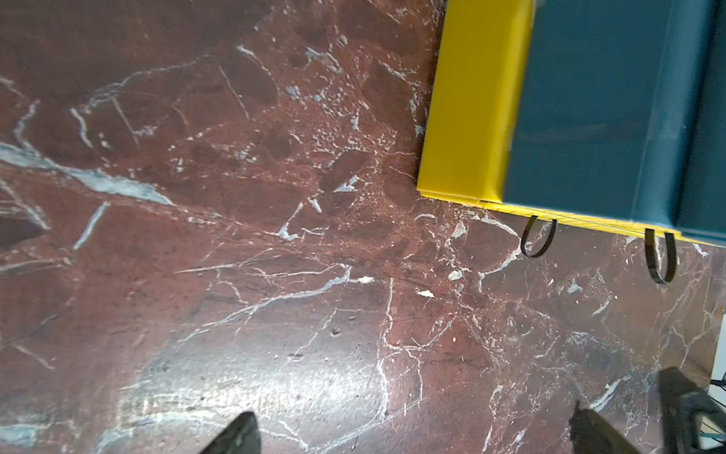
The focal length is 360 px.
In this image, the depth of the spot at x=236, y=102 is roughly 7.4 in.
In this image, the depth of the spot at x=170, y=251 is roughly 7.4 in.
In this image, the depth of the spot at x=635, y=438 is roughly 17.4 in.
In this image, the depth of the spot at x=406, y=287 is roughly 9.7 in.
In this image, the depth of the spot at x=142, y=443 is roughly 7.6 in.
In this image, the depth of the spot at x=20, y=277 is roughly 6.6 in.
